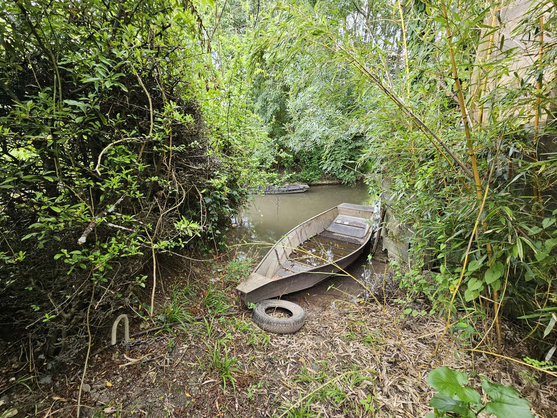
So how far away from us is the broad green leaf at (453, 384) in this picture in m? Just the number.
1.03
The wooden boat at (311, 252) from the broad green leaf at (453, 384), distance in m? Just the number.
2.79
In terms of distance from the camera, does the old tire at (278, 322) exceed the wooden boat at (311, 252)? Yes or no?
no
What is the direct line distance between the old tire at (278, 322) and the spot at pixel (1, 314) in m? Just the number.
1.89
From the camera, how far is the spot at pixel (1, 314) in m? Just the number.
1.49
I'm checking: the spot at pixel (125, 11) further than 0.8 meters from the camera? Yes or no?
yes
